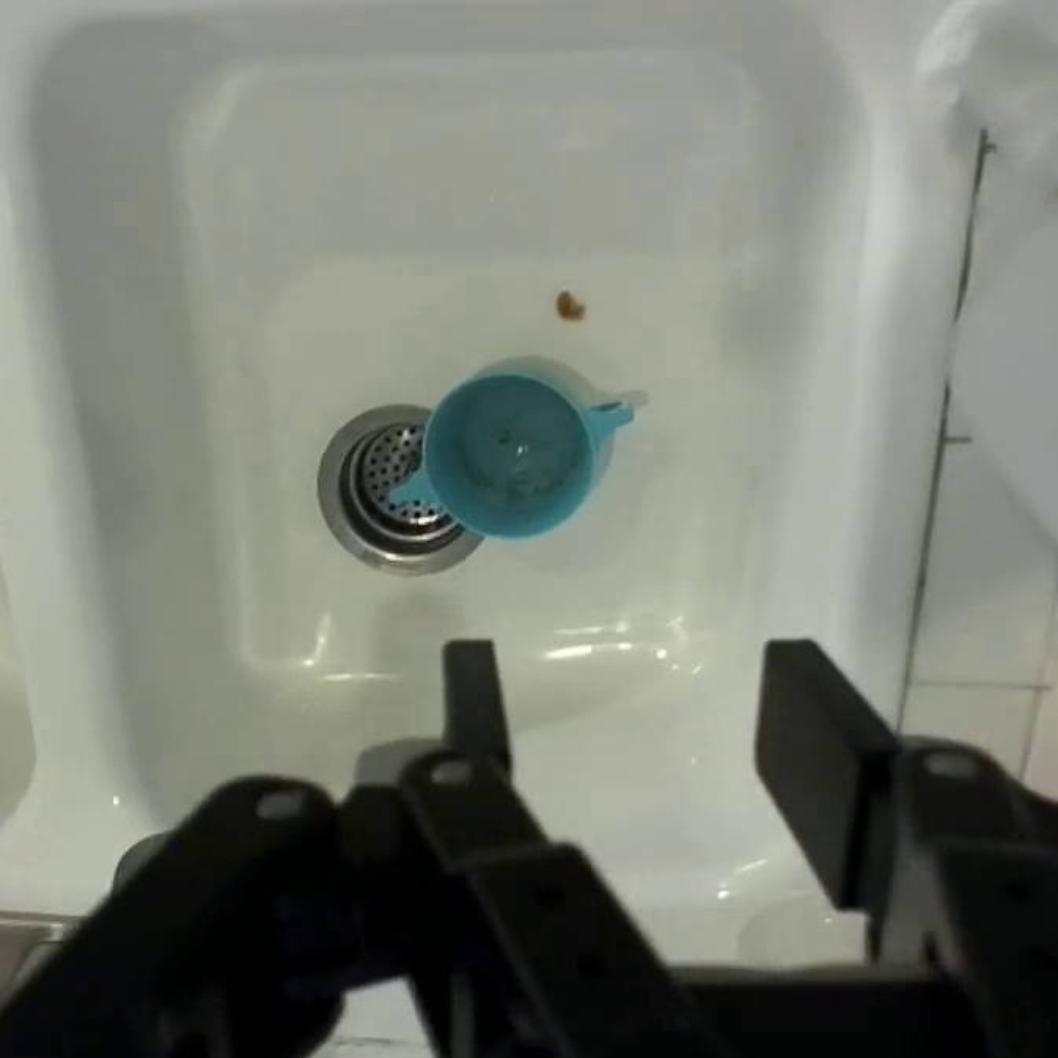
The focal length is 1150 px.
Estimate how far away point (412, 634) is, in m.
0.75
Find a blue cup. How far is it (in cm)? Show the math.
Pixel: (513, 455)
Endpoints: (432, 412), (590, 492)
Size in the image = √((590 - 432)² + (492 - 412)²) = 177 px
Actual size ≈ 10.1 cm
Depth = focal length × actual size / size in the image = 1150 × 10.1 / 177 = 65.6 cm
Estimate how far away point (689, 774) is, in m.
0.64
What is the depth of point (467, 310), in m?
0.66
